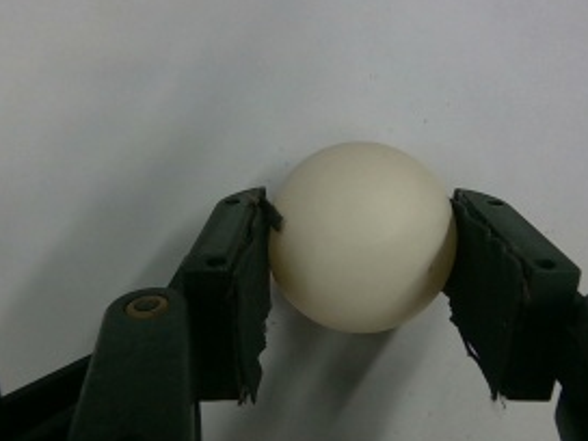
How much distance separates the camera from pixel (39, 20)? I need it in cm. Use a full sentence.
In this image, the depth of pixel (39, 20) is roughly 13.1 centimeters.
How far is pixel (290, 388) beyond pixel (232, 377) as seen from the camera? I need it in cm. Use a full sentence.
Pixel (290, 388) sits deeper in the scene than pixel (232, 377), by 4.0 centimeters.
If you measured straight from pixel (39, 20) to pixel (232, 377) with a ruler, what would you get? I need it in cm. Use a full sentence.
A string stretched from pixel (39, 20) to pixel (232, 377) would measure 11.5 centimeters.
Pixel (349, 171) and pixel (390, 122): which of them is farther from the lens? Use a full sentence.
Checking pixel (349, 171) against pixel (390, 122), the farther from the camera turns out to be pixel (390, 122).
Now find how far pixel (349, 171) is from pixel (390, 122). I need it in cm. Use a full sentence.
The 3D distance between pixel (390, 122) and pixel (349, 171) comes to 5.7 centimeters.
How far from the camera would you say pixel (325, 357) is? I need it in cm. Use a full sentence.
The estimated depth of pixel (325, 357) from the camera is 11.8 centimeters.
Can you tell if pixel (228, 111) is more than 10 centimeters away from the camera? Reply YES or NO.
YES.
